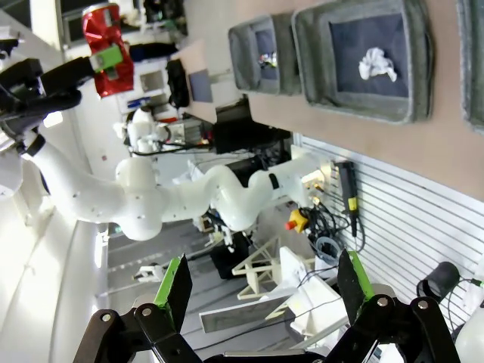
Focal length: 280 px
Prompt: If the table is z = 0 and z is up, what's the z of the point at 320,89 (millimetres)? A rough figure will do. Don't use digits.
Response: Thirty-five millimetres

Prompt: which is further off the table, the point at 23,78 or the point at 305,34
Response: The point at 23,78

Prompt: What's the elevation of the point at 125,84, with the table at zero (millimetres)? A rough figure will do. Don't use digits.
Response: Four hundred forty-one millimetres

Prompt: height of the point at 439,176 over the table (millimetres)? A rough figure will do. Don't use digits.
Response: Zero millimetres

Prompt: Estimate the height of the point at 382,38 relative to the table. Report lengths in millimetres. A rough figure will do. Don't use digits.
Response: Zero millimetres

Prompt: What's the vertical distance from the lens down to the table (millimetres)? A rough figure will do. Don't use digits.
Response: Four hundred forty-five millimetres

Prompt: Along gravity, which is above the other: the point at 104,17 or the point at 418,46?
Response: The point at 104,17

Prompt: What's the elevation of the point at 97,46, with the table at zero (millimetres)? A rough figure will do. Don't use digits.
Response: Four hundred sixty-seven millimetres

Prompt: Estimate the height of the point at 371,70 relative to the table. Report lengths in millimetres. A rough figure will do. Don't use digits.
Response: Thirty-one millimetres

